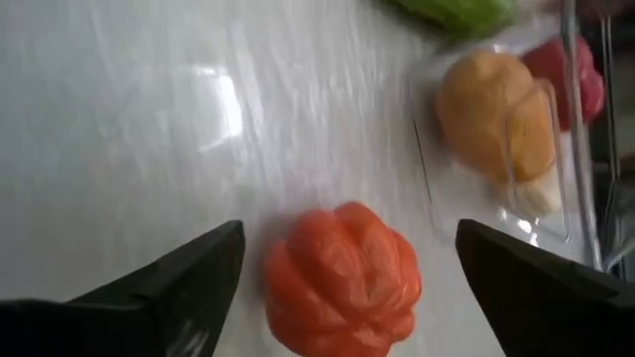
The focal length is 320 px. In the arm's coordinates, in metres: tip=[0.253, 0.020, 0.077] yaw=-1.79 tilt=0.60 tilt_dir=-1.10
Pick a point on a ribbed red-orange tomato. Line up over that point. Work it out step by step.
Ribbed red-orange tomato: at (342, 283)
Spot straight below the gripper: (270, 213)
Error right in the picture: about 0.015 m
Error up in the picture: about -0.025 m
Picture right, in the arm's axes = (cos(yaw), sin(yaw)) = (cos(-1.79), sin(-1.79)) = (-0.217, -0.976)
Picture up, in the arm's axes = (-sin(yaw), cos(yaw)) = (0.976, -0.217)
Move = error right * picture right + error up * picture up = 0.015 * (-0.217, -0.976) + (-0.025) * (0.976, -0.217) = (-0.028, -0.009) m
New position = tip + move = (0.253, 0.020) + (-0.028, -0.009) = (0.225, 0.011) m
Length of the move = sqrt((-0.028)^2 + (-0.009)^2) = 0.029 m
Lined up before the move (within 0.02 m)? 0.029 >= 0.02, so no
